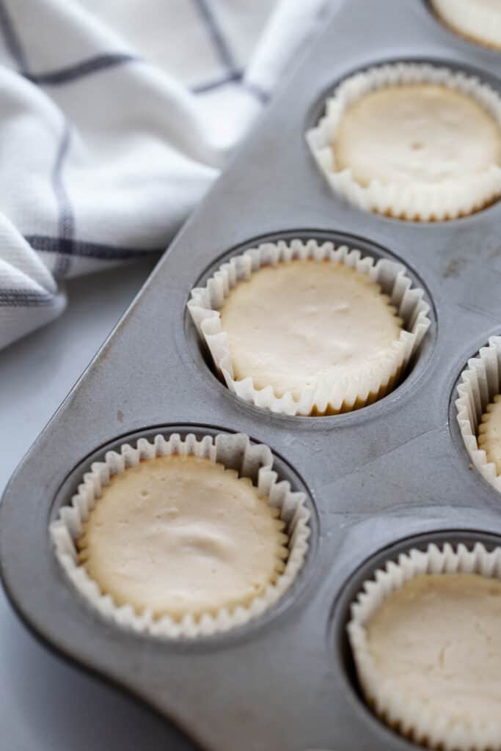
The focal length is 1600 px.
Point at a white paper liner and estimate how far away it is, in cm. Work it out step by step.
Pixel: (202, 449)
Edge pixels: (56, 555), (304, 503)
Span in the image = √((304 - 56)² + (555 - 503)²) = 253 px
Actual span ≈ 6.8 cm
Depth = focal length · actual span / span in the image = 1600 · 6.8 / 253 = 43.0 cm
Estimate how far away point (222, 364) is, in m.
0.461
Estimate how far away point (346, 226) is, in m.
0.495
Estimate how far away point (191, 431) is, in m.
0.443
